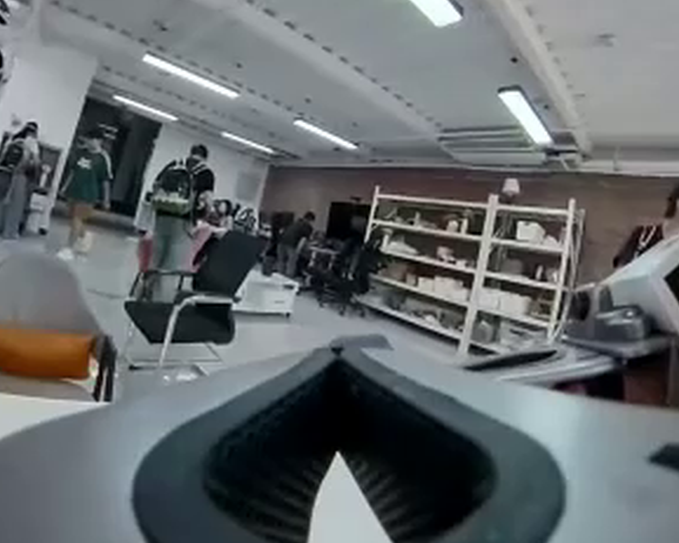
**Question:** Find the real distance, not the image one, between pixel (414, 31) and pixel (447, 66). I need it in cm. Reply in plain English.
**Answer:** Straight-line distance, pixel (414, 31) to pixel (447, 66): 62.0 centimeters.

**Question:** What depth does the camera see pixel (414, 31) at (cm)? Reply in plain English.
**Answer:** The depth of pixel (414, 31) is 245.0 centimeters.

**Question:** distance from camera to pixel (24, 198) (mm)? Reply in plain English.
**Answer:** The distance from the camera to pixel (24, 198) is 3429 millimeters.

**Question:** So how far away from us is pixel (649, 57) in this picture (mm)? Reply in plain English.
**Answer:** Along the camera's viewing axis, pixel (649, 57) is 1893 millimeters out.

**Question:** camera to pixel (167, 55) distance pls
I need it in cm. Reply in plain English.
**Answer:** Looking through the camera, pixel (167, 55) is about 358.4 centimeters away.

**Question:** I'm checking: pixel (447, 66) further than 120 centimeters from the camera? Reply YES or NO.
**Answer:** YES

